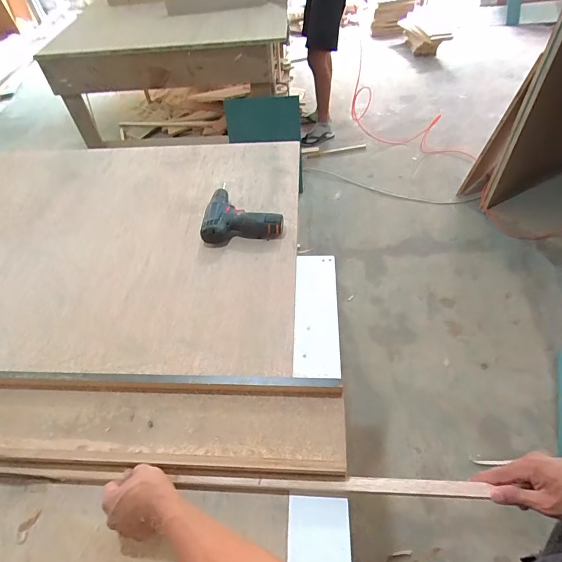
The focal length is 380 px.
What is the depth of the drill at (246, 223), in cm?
90.8
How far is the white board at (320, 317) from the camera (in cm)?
75.4
